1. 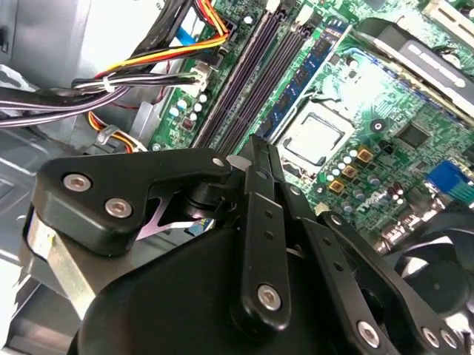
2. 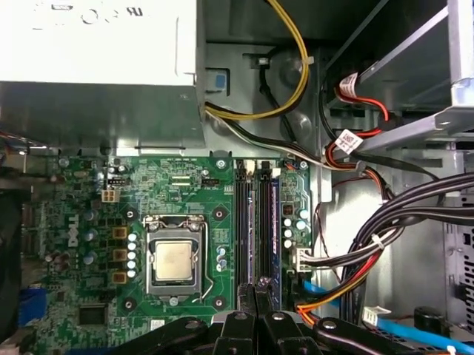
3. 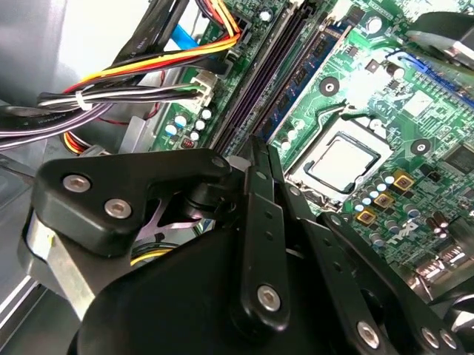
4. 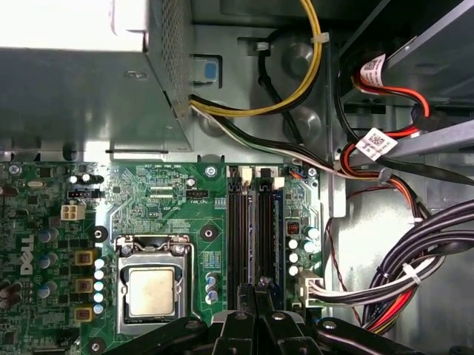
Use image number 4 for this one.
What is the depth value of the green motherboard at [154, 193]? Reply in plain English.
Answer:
Close to 0.205 m.
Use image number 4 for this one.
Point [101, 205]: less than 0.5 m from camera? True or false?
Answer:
true
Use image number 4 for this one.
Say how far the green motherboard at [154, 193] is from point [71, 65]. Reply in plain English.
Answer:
That's roughly 0.137 m.
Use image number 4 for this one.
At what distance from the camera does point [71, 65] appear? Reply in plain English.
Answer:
Roughly 0.074 m.
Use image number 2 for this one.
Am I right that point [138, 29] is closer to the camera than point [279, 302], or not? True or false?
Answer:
true
